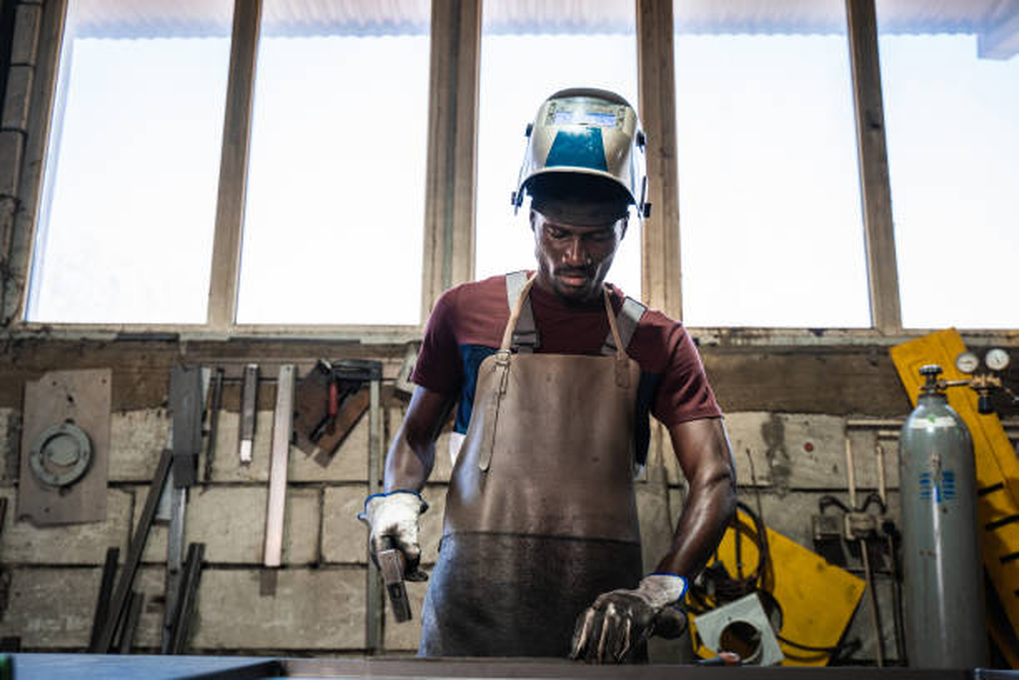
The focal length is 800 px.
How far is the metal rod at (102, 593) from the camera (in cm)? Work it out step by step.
Edge pixels: (114, 546), (93, 651)
True size across the line of sight ≈ 41.2 cm
Apparent size = √((114 − 93)² + (651 − 546)²) = 107 px
Depth = focal length × true size / apparent size = 800 × 41.2 / 107 = 308.0 cm
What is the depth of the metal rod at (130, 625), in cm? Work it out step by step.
Edge pixels: (138, 591), (120, 653)
True size across the line of sight ≈ 24.4 cm
Apparent size = √((138 − 120)² + (653 − 591)²) = 65 px
Depth = focal length × true size / apparent size = 800 × 24.4 / 65 = 300.3 cm
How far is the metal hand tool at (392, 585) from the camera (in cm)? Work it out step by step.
Edge pixels: (384, 538), (408, 621)
True size across the line of sight ≈ 18.5 cm
Apparent size = √((408 − 384)² + (621 − 538)²) = 86 px
Depth = focal length × true size / apparent size = 800 × 18.5 / 86 = 172.1 cm
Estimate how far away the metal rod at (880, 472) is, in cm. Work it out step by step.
Edge pixels: (879, 440), (882, 502)
True size across the line of sight ≈ 24.5 cm
Apparent size = √((882 − 879)² + (502 − 440)²) = 62 px
Depth = focal length × true size / apparent size = 800 × 24.5 / 62 = 316.1 cm
